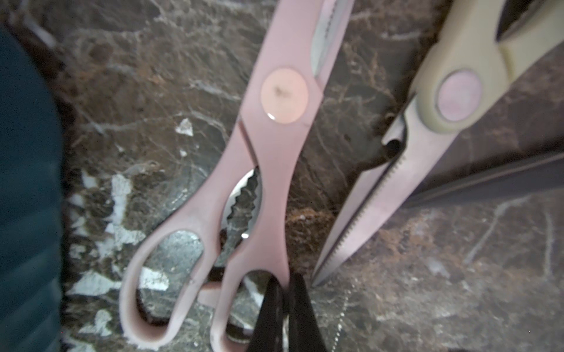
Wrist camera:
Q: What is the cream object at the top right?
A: Scissors
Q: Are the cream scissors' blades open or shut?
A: Shut
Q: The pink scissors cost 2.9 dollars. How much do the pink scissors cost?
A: The pink scissors cost 2.9 dollars.
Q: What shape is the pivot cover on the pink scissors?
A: The pivot cover is round.
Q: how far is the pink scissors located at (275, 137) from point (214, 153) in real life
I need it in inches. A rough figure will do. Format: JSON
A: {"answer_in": 1}
